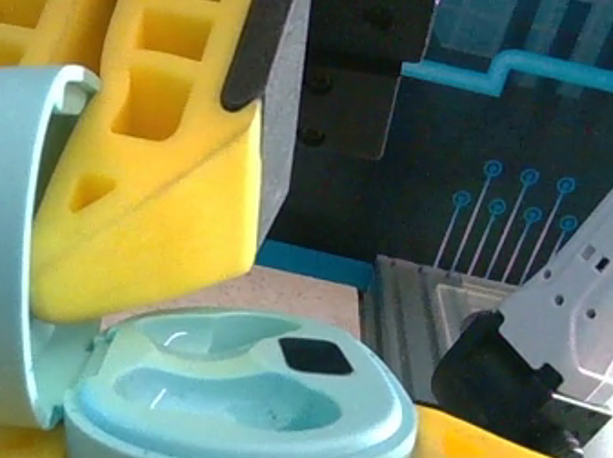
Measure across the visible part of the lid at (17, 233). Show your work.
Actual span ≈ 3.8 cm
Endpoints: (17, 68), (19, 424)
Apparent span = √((19 − 17)² + (424 − 68)²) = 356 px
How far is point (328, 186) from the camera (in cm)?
72.2
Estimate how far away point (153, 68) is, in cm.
9.8
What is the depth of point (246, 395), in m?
0.08
